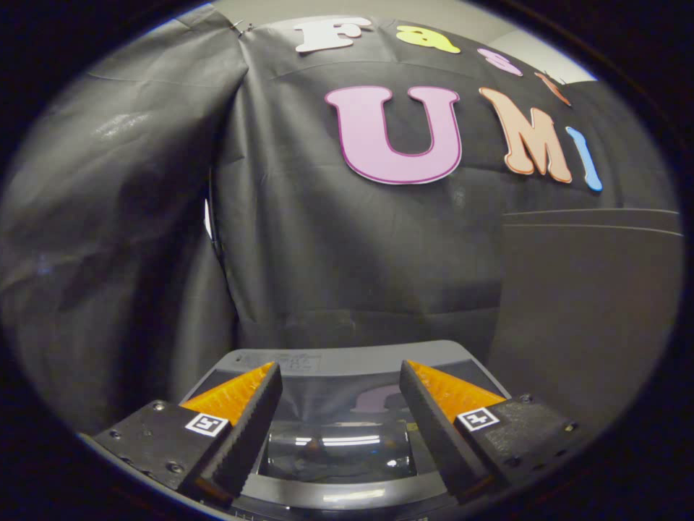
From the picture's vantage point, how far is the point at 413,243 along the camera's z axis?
444 mm

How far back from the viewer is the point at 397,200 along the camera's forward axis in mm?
433

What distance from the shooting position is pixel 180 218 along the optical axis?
1.139ft

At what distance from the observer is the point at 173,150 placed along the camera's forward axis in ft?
0.932

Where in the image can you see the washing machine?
(338, 358)

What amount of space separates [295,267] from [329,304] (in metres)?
0.109

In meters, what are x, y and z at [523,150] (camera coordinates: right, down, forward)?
(0.418, -0.306, 0.380)

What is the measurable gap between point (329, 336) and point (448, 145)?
0.528 metres

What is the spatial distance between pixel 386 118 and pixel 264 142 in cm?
25.6

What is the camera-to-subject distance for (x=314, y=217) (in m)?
0.445

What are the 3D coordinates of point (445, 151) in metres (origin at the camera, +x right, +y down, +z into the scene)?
(0.199, -0.254, 0.402)

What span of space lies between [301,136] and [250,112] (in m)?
0.150

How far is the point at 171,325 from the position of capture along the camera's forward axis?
0.319 m

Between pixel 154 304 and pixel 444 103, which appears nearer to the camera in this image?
pixel 154 304

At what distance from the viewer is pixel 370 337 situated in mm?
482

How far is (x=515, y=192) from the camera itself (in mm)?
409

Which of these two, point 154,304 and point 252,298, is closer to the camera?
point 154,304
